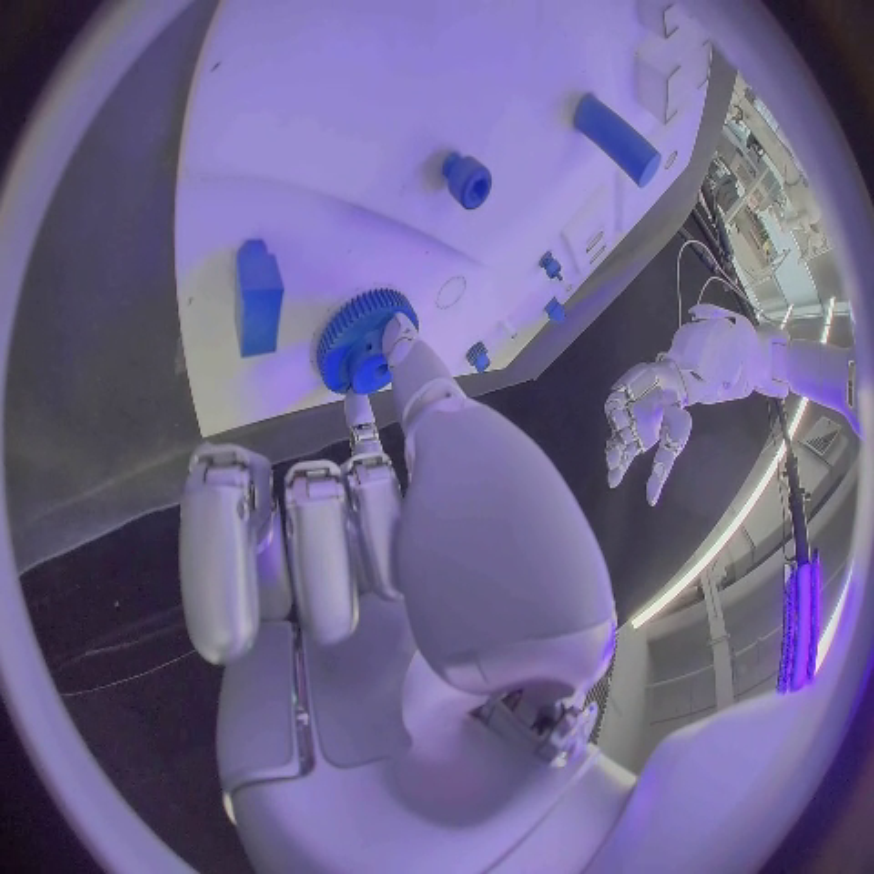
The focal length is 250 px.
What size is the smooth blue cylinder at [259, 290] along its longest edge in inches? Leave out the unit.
1.2
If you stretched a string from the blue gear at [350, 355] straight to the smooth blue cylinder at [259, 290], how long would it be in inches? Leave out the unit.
2.6
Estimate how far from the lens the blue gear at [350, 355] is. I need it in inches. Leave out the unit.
4.7
